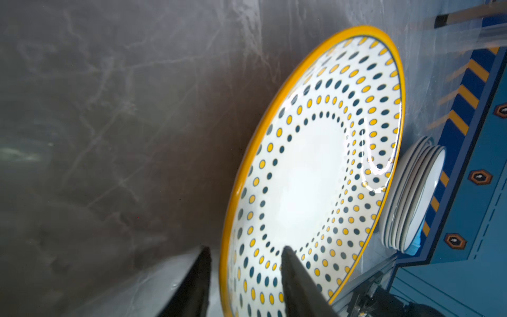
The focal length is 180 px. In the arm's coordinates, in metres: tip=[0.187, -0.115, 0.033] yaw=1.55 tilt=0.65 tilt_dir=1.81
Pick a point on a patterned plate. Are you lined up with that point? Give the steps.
Patterned plate: pixel (314, 177)
Where the gripper would land if it went straight down: (233, 244)
Error right in the image ≈ 0.083 m
Error up in the image ≈ 0.016 m
Image right, in the arm's axes = (cos(yaw), sin(yaw)) = (cos(1.55), sin(1.55)) = (0.021, 1.000)
Image up, in the arm's axes = (-sin(yaw), cos(yaw)) = (-1.000, 0.021)
Move = error right · image right + error up · image up = 0.083 · (0.021, 1.000) + 0.016 · (-1.000, 0.021) = (-0.014, 0.083) m
Target = tip + move = (0.187, -0.115) + (-0.014, 0.083) = (0.173, -0.032) m
Distance to move = √((-0.014)² + 0.083²) = 0.084 m
Lined up (within 0.02 m)? 0.084 ≥ 0.02, so no
